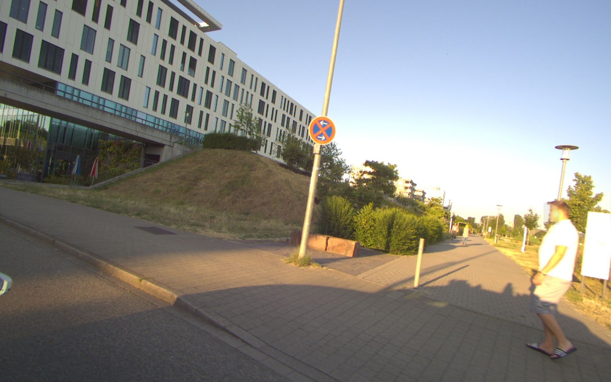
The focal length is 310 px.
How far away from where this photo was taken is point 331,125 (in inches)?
266

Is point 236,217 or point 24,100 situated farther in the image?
point 24,100

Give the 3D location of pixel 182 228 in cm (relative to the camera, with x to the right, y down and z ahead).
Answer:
(-374, 85, 944)

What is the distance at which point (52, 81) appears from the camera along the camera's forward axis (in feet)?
109

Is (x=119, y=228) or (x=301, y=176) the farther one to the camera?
(x=301, y=176)

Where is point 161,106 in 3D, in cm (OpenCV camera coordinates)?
(-2029, -1252, 4396)

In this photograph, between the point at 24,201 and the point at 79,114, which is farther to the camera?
the point at 79,114

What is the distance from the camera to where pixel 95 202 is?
13.6 m

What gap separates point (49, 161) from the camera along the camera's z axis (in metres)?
35.5

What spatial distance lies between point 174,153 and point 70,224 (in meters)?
27.3

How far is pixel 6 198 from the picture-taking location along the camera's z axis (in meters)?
11.3

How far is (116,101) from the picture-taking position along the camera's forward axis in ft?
126

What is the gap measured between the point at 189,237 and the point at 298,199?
41.5ft

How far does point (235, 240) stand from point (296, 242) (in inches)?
78.2

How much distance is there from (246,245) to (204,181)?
58.0 feet

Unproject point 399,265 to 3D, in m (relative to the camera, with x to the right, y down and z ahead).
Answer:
(2.44, 1.66, 8.26)

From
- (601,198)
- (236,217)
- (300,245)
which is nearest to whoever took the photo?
(300,245)

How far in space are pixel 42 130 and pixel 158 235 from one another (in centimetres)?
3624

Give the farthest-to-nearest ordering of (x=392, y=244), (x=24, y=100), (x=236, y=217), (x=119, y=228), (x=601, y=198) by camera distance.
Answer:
1. (x=601, y=198)
2. (x=24, y=100)
3. (x=236, y=217)
4. (x=392, y=244)
5. (x=119, y=228)

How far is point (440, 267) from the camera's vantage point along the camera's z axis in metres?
8.93

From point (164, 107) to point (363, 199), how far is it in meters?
32.0

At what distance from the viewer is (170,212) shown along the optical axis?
1329 centimetres

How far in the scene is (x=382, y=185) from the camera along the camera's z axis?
5747 cm
